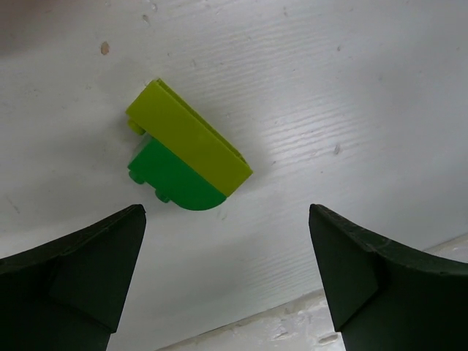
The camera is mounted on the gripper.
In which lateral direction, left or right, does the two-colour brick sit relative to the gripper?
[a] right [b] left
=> [b] left
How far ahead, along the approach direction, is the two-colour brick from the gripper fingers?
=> 1.4 cm
